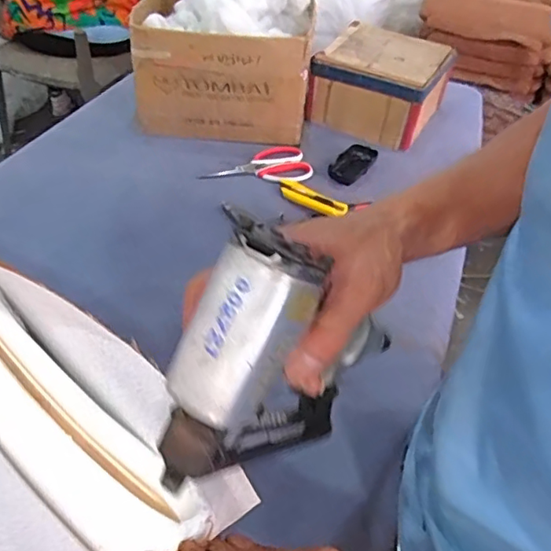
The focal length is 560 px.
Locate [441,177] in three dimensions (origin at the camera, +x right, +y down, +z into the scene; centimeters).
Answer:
(10.8, -6.4, 36.5)

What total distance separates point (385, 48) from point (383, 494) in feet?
2.697

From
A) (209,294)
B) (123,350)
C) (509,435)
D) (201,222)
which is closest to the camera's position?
(209,294)

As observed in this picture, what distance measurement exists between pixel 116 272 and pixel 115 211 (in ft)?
0.463

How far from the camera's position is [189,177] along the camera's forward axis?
0.933 metres

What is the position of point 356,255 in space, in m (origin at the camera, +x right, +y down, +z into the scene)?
(0.043, -0.011, 0.297)

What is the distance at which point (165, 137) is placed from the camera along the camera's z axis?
1.006 metres

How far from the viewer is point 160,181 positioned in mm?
926

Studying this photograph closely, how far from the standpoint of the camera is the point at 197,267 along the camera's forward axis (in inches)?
31.06

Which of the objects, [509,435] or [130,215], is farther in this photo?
[130,215]

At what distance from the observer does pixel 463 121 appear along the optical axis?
3.794 feet

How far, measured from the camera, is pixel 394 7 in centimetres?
202.9

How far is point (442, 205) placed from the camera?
0.344 metres

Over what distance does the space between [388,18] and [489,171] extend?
6.221ft

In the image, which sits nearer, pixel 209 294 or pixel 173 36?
pixel 209 294

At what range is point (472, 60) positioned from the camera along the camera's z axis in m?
1.918

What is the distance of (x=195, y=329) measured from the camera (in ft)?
0.840

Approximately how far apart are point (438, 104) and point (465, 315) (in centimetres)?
54.5

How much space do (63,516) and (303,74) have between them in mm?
775

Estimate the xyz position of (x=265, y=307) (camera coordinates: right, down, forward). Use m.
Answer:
(-0.005, 0.014, 0.246)

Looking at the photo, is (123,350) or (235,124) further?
(235,124)

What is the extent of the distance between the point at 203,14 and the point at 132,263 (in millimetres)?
445

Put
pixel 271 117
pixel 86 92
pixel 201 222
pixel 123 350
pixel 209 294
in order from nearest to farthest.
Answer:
1. pixel 209 294
2. pixel 123 350
3. pixel 201 222
4. pixel 271 117
5. pixel 86 92
